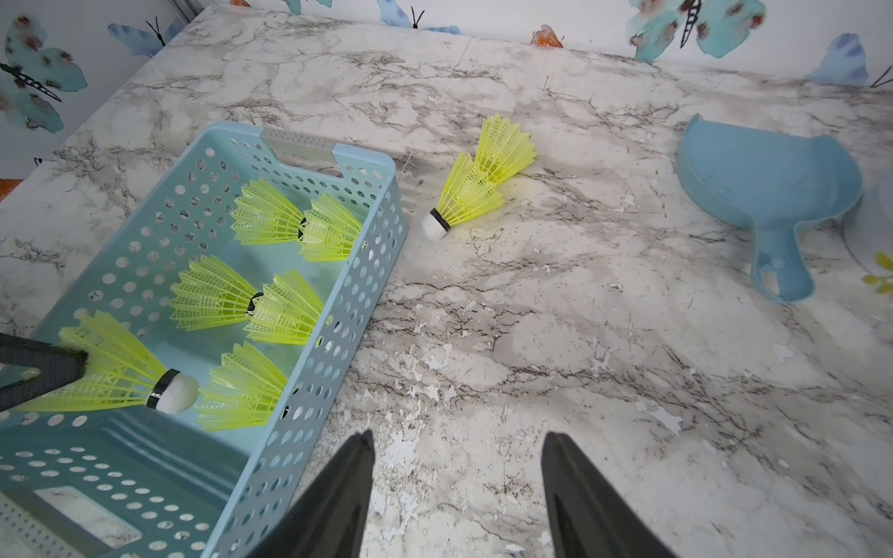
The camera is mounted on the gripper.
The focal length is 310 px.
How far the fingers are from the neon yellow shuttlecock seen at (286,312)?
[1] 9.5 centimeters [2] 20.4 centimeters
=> [2]
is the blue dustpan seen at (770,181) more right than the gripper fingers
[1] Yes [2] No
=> [1]
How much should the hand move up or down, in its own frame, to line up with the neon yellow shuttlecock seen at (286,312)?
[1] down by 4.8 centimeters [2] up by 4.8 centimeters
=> [1]
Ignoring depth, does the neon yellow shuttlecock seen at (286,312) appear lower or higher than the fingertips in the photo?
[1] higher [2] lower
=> [1]
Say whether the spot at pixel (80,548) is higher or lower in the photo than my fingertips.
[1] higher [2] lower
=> [2]
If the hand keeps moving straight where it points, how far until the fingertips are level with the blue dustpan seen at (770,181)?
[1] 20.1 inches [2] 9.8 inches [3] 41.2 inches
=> [2]
